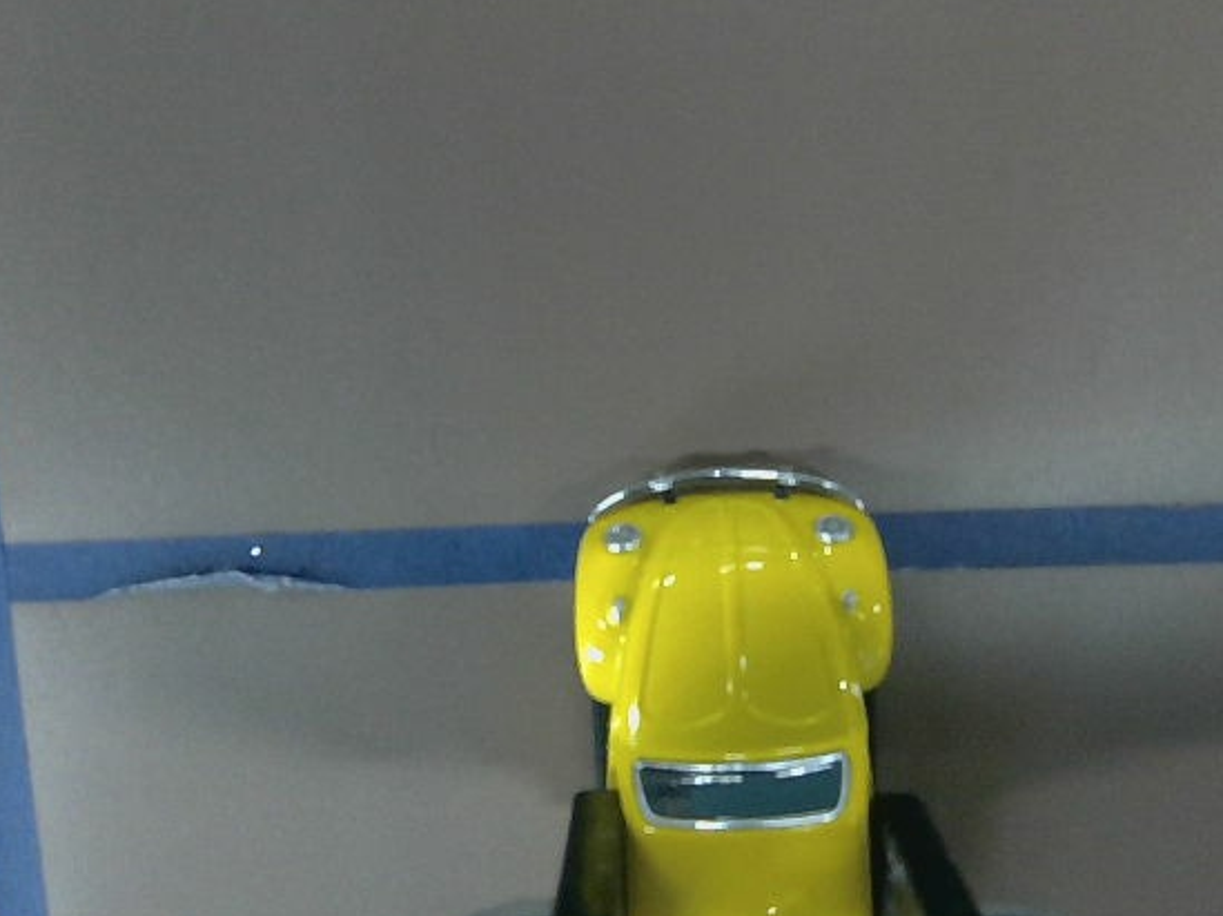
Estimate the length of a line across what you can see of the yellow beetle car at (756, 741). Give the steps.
Actual span ≈ 3.7 cm
Edges: (607, 741), (867, 741)
Span in the image = 867 - 607 = 260 px
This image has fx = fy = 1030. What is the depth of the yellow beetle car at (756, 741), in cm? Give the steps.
Distance = focal length · actual span / span in the image = 1030 · 3.7 / 260 = 14.7 cm
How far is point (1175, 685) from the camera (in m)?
0.176
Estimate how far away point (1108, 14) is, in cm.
16.0
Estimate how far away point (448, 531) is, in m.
0.172
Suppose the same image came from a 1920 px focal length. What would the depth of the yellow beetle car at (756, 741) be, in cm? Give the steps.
Distance = focal length · actual span / span in the image = 1920 · 3.7 / 260 = 27.3 cm
